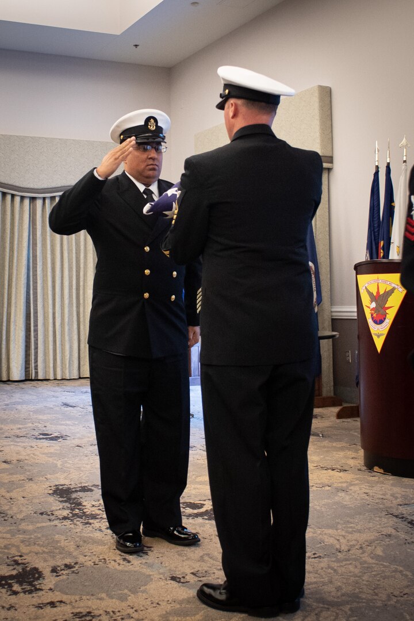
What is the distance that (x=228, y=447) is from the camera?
1946 millimetres

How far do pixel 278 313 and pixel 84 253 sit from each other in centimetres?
667

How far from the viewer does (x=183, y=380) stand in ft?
8.62

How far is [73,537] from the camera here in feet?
8.63

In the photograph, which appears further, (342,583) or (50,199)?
(50,199)

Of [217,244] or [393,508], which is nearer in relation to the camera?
[217,244]

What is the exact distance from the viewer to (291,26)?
21.9 feet

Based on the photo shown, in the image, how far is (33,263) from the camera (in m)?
8.16

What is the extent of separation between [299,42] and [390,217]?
2.28m

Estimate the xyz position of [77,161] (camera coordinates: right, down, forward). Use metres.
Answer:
(-1.51, -1.73, 8.32)

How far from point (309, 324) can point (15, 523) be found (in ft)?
5.04

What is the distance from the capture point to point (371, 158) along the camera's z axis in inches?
228

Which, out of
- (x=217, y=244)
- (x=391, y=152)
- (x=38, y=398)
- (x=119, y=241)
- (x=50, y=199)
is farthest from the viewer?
(x=50, y=199)

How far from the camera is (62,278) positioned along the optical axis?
27.2 feet

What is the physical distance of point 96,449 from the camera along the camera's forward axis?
14.1ft

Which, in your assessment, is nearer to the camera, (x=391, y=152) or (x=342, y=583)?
(x=342, y=583)

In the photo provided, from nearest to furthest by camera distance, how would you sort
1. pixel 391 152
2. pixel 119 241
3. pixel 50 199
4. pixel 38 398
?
pixel 119 241 < pixel 391 152 < pixel 38 398 < pixel 50 199

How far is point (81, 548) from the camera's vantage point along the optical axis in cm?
251

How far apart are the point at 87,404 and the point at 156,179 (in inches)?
151

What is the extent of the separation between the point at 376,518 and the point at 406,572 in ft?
1.99

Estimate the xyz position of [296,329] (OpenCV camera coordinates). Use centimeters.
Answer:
(25, 5, 196)

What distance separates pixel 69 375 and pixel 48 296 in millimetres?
944

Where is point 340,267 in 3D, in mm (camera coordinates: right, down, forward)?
(1164, -375, 6242)
